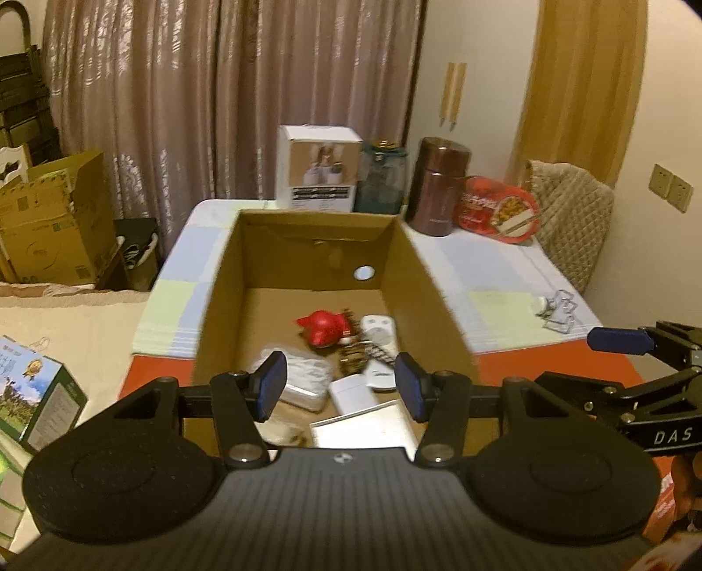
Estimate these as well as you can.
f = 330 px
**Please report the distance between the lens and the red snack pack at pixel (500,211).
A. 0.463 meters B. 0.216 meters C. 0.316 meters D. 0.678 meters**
D

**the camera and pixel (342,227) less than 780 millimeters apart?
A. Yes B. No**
A

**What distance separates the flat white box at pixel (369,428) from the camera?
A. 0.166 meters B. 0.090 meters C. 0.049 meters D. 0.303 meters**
D

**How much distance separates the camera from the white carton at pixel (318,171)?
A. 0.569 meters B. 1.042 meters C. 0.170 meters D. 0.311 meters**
A

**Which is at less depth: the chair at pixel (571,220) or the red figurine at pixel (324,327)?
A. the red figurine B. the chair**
A

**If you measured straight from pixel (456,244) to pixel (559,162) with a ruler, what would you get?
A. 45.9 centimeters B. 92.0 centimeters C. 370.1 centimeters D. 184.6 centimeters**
A

